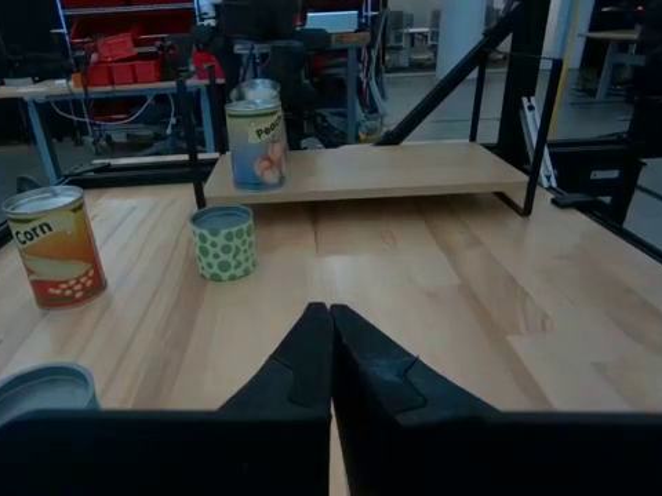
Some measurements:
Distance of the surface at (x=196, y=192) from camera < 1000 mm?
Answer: yes
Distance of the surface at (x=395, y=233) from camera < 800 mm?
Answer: yes
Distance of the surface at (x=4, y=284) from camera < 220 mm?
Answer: no
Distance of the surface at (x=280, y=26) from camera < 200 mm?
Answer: no
